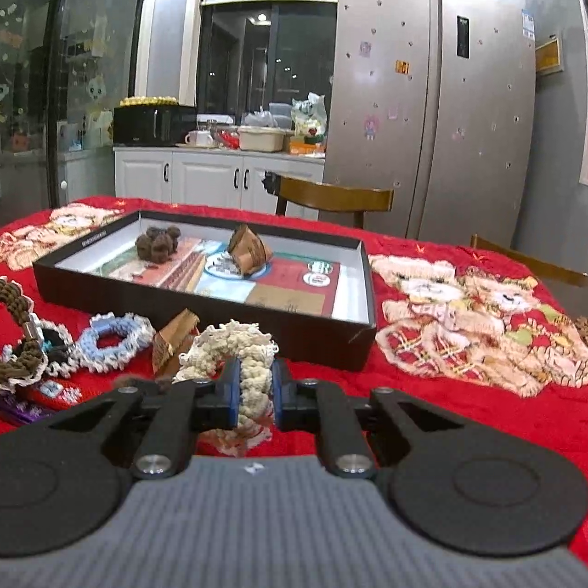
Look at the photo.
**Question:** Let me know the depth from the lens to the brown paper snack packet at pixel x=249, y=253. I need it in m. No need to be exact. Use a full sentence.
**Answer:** The camera sees the brown paper snack packet at pixel x=249, y=253 at a depth of 0.37 m.

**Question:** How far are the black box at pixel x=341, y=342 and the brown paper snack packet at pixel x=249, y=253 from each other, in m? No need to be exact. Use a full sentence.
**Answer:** Measured in 3D, the distance from the black box at pixel x=341, y=342 to the brown paper snack packet at pixel x=249, y=253 is 0.17 m.

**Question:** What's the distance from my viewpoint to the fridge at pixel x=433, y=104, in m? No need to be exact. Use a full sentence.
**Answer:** Judging by eye, the fridge at pixel x=433, y=104 is 1.12 m from the camera.

